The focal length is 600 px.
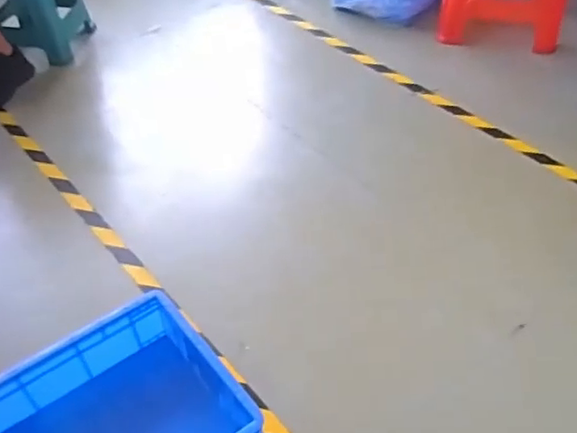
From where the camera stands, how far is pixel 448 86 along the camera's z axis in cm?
190.6

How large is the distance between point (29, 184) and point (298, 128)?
2.619 feet

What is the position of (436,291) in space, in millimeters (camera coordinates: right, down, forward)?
(338, 171, 1351)

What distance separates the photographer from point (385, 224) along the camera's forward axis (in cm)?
144.8

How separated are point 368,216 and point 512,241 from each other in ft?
1.13

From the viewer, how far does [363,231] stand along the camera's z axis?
1.44 m

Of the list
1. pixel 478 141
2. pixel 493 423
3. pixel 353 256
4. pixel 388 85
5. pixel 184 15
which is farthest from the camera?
pixel 184 15

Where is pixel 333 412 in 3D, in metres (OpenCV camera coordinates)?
(0.086, 0.372, 1.103)

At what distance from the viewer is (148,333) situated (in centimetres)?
98.3

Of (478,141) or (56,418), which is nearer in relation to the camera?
(56,418)

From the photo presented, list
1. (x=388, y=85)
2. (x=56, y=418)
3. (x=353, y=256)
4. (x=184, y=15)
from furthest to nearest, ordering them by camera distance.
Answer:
(x=184, y=15) > (x=388, y=85) > (x=353, y=256) > (x=56, y=418)

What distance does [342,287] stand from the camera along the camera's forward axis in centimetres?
135.0

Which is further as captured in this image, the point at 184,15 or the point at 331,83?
the point at 184,15

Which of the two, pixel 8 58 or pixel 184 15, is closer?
pixel 8 58

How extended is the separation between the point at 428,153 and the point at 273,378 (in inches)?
28.62

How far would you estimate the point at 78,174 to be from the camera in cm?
158.6

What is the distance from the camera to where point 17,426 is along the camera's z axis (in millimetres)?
871

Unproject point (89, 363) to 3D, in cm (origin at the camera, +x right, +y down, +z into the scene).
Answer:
(-31.5, 23.2, 92.7)

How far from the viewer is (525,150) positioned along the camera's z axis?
158.2cm

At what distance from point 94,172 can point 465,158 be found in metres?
0.96

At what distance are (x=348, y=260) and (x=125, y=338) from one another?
60.1 centimetres

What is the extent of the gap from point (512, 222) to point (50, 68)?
1403 millimetres

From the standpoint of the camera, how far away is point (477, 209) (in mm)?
1470
